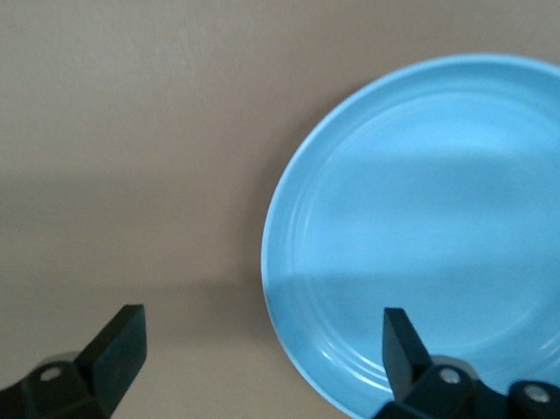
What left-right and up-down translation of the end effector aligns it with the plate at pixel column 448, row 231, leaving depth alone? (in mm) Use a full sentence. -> The alignment correction needed for the plate at pixel column 448, row 231 in the gripper's own frame is 93 mm right and 22 mm up.
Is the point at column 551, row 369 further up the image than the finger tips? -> No.
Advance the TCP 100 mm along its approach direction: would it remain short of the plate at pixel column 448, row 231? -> no
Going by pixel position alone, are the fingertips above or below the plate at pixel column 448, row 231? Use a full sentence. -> In the photo, the fingertips are below the plate at pixel column 448, row 231.
